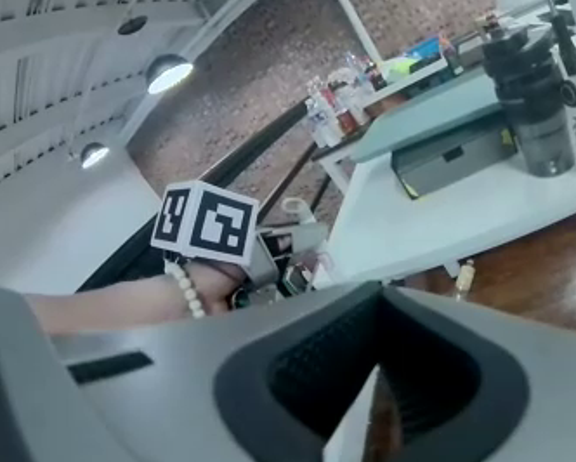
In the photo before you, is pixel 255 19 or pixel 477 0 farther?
pixel 255 19

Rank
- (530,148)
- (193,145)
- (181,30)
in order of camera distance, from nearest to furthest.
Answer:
(530,148) → (181,30) → (193,145)

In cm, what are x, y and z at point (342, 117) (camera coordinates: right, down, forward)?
(21.2, -47.1, 101.8)

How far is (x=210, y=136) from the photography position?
4.226m

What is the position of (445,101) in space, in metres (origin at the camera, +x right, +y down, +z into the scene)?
(0.291, -0.238, 0.393)

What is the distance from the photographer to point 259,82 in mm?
3307

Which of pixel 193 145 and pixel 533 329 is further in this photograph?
pixel 193 145

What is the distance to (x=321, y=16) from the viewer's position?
8.006ft

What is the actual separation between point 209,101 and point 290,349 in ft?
14.508

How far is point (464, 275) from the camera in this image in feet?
3.192

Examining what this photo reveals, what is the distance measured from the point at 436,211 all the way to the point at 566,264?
2.820 feet

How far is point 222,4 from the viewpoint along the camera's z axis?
9.210 ft

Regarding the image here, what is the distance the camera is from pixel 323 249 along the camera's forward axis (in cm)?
36.4

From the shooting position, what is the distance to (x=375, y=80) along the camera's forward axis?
887mm

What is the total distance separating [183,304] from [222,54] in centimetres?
399.6

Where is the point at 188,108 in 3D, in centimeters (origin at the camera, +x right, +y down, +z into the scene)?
(-172.7, -185.2, 410.3)

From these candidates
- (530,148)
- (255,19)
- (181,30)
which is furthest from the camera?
(181,30)

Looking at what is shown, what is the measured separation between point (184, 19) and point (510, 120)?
399.9 cm

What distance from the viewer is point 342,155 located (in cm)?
109.8

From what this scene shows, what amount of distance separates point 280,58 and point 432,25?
1.991 meters

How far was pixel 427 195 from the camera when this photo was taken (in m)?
0.394

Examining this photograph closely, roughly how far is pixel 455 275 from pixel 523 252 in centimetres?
31.6

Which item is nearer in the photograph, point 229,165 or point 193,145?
point 229,165
